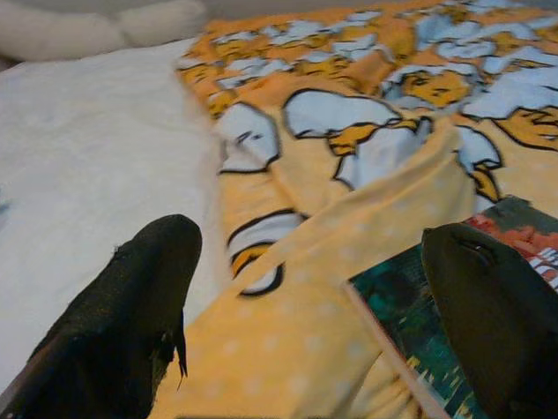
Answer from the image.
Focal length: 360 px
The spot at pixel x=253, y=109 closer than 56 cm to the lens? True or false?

true

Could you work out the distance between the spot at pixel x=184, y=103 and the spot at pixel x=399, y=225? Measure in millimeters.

547 mm

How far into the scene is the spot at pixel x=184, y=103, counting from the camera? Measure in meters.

0.702 m

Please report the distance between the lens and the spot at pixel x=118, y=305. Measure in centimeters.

6.2 cm

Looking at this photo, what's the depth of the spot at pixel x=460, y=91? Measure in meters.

0.537 m

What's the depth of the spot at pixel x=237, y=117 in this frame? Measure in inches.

16.4 in

